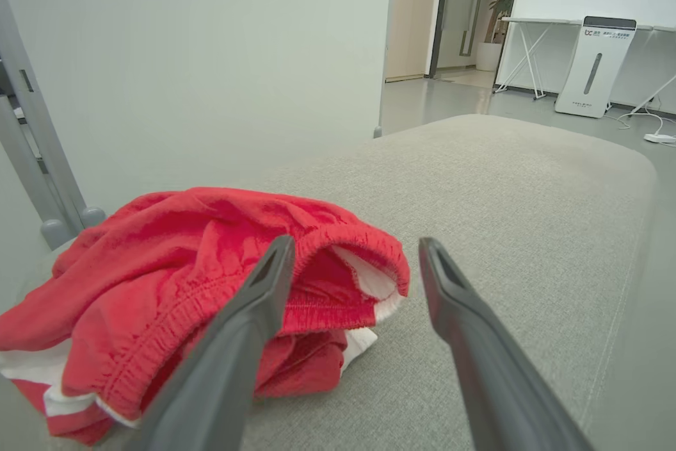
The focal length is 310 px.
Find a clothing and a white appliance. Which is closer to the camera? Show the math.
Clothing: pixel (88, 346), depth: about 14.0 cm
White appliance: pixel (606, 33), depth: about 212.2 cm
Comparison: 14.0 < 212.2
Answer: clothing
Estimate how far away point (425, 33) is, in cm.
328.9
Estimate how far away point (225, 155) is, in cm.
80.6
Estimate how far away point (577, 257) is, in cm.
32.3
